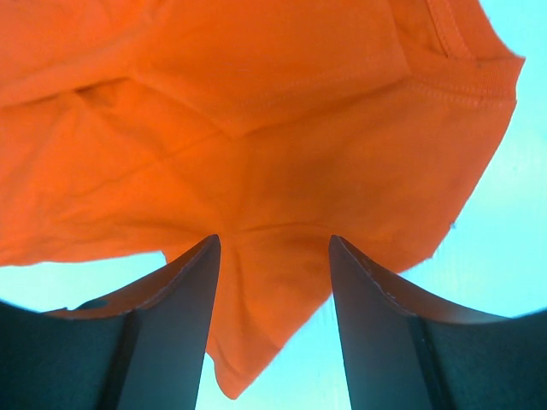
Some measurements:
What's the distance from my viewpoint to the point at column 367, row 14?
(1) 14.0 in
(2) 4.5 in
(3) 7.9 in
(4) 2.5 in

3

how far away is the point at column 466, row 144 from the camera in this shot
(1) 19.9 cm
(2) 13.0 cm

1

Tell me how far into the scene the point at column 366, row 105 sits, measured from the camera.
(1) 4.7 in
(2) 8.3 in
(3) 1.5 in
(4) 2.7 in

2

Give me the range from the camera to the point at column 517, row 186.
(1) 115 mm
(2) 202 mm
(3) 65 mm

2

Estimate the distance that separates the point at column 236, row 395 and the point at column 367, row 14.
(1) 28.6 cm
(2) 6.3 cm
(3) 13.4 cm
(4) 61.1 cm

1

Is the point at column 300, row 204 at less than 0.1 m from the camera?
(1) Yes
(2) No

2

